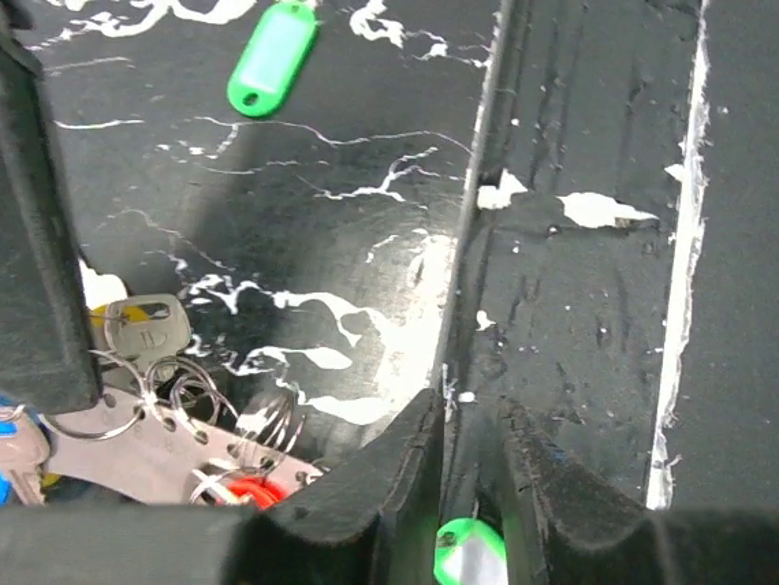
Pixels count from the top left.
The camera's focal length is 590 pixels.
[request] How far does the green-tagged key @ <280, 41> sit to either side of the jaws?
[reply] Left: 2.8 in.
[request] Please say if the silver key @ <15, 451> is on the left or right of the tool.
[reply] Left.
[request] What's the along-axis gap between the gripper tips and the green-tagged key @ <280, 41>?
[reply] 5.6 in.
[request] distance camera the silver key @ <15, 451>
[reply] 6.5 in.
